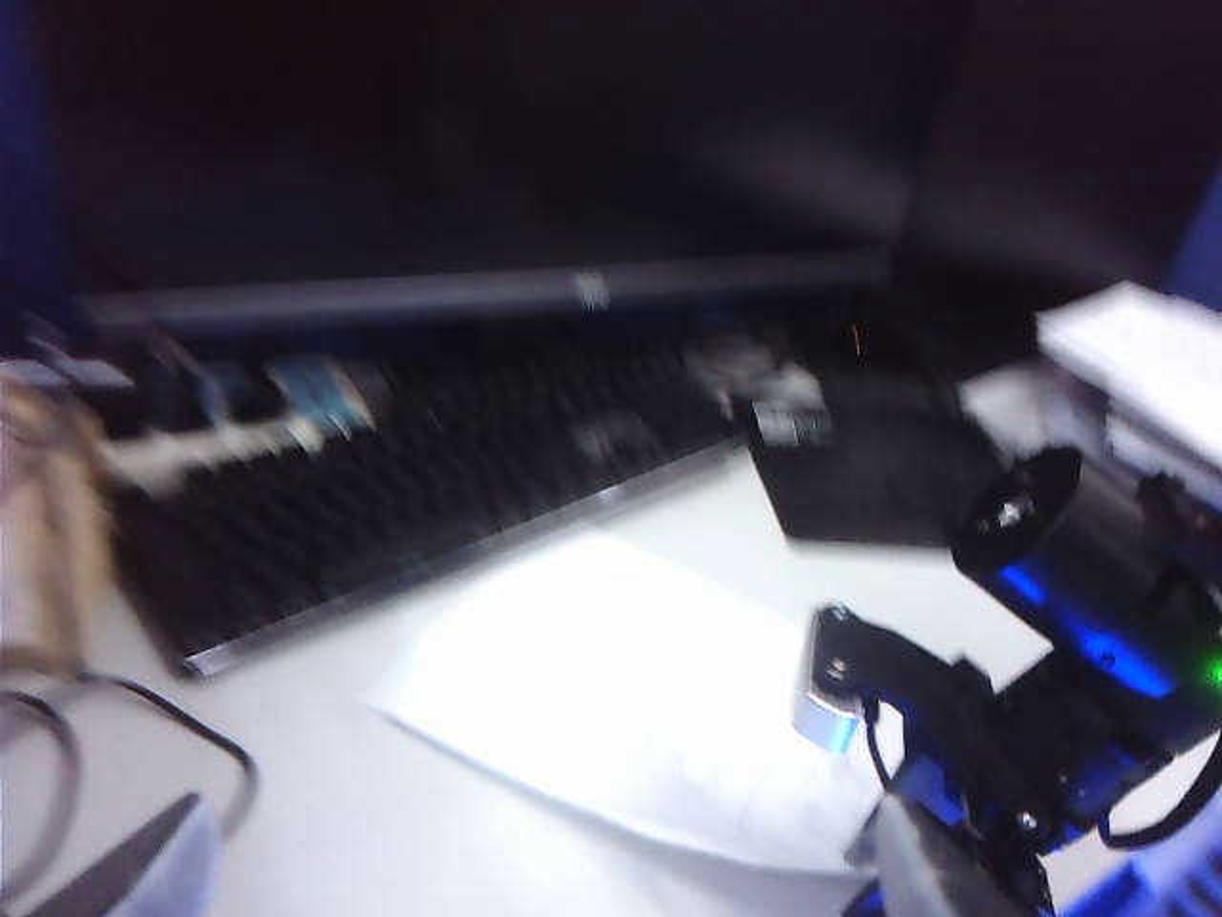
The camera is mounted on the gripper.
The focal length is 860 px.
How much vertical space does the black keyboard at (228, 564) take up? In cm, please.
4.8 centimetres
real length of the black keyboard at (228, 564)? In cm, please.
43.2 centimetres
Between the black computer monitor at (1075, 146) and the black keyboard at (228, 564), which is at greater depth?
the black computer monitor
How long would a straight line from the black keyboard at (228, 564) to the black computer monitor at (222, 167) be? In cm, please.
21.2 centimetres
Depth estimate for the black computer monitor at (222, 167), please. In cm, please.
45.9 centimetres
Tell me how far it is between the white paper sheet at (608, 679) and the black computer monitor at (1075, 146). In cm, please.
63.0 centimetres
